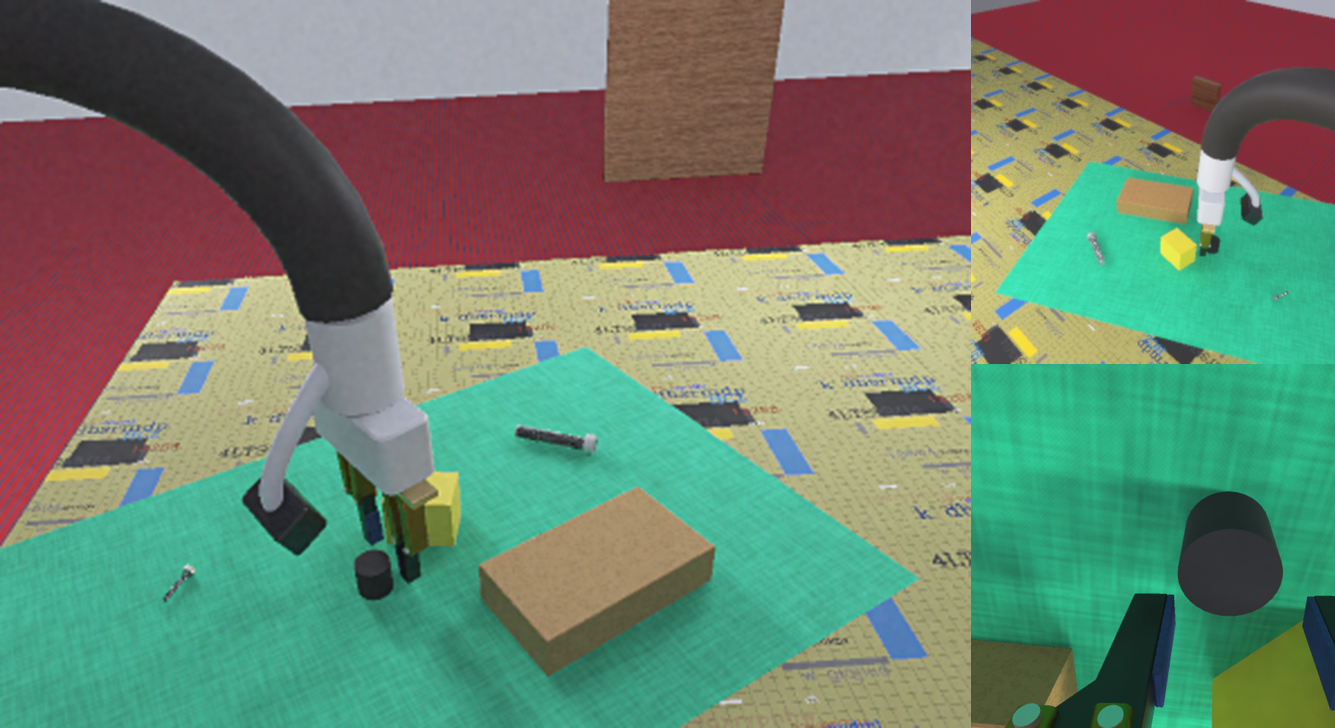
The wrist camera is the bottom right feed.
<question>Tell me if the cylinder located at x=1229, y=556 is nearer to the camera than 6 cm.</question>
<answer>no</answer>
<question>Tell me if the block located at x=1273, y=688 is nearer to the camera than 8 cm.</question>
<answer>no</answer>
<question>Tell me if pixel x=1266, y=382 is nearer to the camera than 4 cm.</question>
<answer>no</answer>
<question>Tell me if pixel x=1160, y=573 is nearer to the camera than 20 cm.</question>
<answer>yes</answer>
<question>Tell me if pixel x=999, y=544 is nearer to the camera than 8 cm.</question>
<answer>no</answer>
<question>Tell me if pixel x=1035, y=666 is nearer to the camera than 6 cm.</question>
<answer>no</answer>
